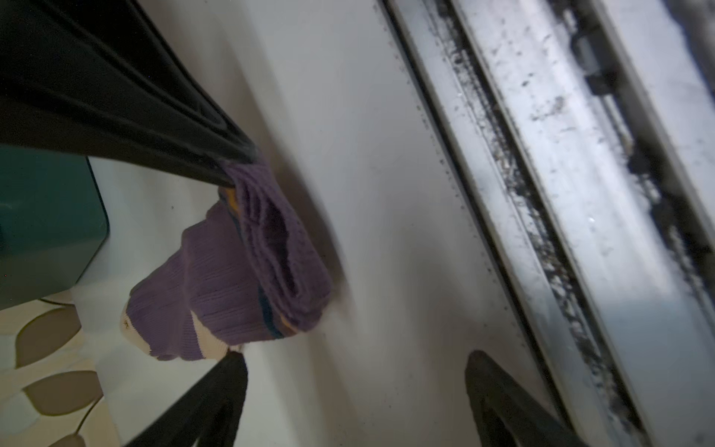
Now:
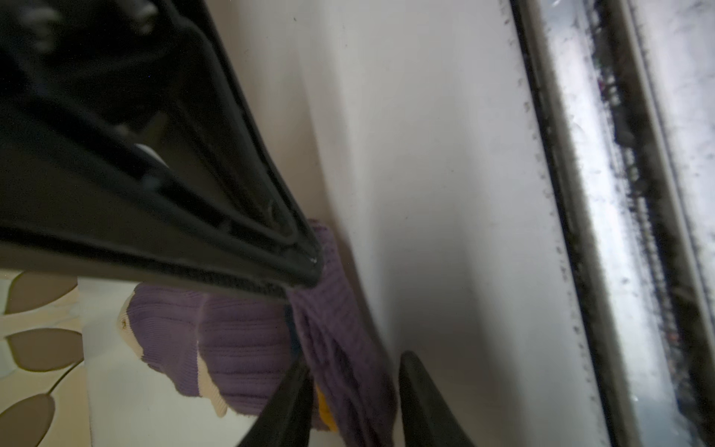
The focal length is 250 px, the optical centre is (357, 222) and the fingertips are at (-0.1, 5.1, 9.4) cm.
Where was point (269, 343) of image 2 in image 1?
[240, 280]
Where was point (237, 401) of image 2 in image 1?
[225, 333]
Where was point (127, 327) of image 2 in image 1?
[130, 327]
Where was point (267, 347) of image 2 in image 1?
[239, 284]
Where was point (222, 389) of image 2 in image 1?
[212, 328]
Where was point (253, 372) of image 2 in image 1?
[232, 306]
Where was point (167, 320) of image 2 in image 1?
[164, 309]
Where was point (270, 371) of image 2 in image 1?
[246, 302]
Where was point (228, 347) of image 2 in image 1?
[209, 293]
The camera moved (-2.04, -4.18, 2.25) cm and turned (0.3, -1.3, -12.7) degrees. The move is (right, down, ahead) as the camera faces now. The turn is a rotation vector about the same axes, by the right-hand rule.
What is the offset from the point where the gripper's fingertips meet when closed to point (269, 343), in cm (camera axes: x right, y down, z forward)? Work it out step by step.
In image 1: (240, 280)
Lens distortion: small
Corrected for the turn = (240, 280) rotated by (-0.3, 1.3, 12.7) degrees = (237, 254)
Shift in y = 254 - 343 = -89 px
Pixels from centre = 254 - 222 = 32 px
Depth = (focal length * move down - pixels from centre * move ahead) / shift = (250 * (-4.18) - 32 * 2.25) / (-89) = (-1045 - 72) / (-89) = -1117 / (-89) = 12.6 cm
Right of the camera: about -4.4 cm
Down from the camera: about 5.6 cm
From the fingertips = (right, down, depth) - fingertips = (-4.4, 5.6, 12.6) - (-0.1, 5.1, 9.4) = (-4.3, 0.5, 3.2) cm
Would the fingertips close on that exact spot? no
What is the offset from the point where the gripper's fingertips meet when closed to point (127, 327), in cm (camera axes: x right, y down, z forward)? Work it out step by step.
In image 1: (130, 327)
Lens distortion: small
Corrected for the turn = (130, 327) rotated by (-0.3, 1.3, 12.7) degrees = (123, 275)
Shift in y = 275 - 327 = -52 px
Pixels from centre = 275 - 222 = 53 px
Depth = (focal length * move down - pixels from centre * move ahead) / shift = (250 * (-4.18) - 53 * 2.25) / (-52) = (-1045 - 119.25) / (-52) = -1164.25 / (-52) = 22.4 cm
Right of the camera: about -20.7 cm
Down from the camera: about 8.8 cm
From the fingertips = (right, down, depth) - fingertips = (-20.7, 8.8, 22.4) - (-0.1, 5.1, 9.4) = (-20.6, 3.7, 13.0) cm
Would the fingertips close on that exact spot? no
